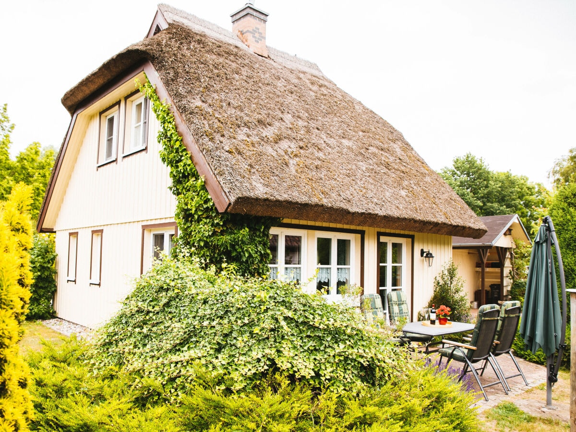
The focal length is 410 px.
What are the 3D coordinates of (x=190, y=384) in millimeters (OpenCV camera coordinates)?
(-798, 1374, 3361)

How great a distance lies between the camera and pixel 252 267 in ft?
20.4

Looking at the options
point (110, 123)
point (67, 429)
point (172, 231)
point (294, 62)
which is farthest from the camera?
point (294, 62)

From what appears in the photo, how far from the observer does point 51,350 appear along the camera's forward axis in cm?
416

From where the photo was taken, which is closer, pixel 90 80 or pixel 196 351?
pixel 196 351

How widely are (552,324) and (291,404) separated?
158 inches

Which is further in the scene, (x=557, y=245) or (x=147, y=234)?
(x=147, y=234)

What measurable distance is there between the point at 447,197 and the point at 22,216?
9.80 meters

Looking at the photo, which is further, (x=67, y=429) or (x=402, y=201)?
(x=402, y=201)

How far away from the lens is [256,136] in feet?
23.2

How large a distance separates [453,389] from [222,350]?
2064 mm

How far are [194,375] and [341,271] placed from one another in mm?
5365

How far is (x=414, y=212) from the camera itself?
333 inches

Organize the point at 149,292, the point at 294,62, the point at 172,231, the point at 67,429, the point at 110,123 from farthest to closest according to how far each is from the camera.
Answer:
1. the point at 294,62
2. the point at 110,123
3. the point at 172,231
4. the point at 149,292
5. the point at 67,429

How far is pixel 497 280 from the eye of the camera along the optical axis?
1770 cm

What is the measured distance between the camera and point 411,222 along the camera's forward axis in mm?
8266

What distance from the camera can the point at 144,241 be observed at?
808cm

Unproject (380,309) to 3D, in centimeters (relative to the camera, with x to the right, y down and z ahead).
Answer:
(168, 171, 749)

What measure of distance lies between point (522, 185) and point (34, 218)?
1404 inches

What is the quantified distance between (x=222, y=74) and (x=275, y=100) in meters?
1.28

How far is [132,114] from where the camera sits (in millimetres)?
8844

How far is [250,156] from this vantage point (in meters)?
6.42

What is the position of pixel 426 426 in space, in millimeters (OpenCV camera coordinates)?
(1057, 1598, 3131)
